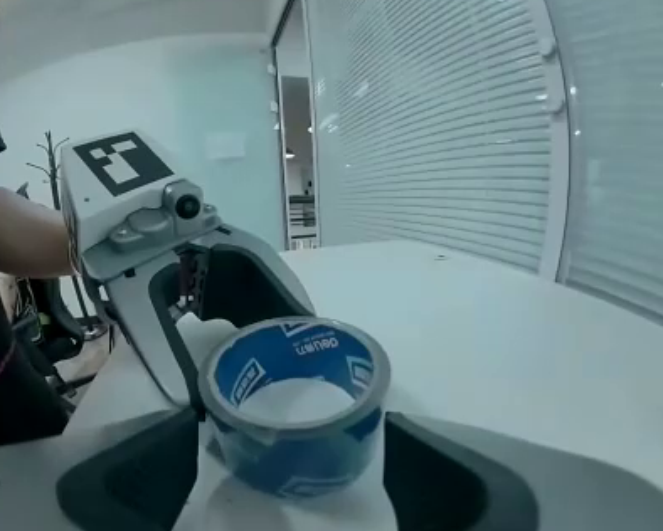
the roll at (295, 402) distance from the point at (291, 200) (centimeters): 212.6
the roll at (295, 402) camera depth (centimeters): 13.3
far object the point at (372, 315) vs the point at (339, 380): point at (372, 315)
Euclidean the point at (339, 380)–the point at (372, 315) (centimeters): 11.8
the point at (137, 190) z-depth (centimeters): 12.7
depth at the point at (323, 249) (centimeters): 59.4
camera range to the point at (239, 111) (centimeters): 177.4
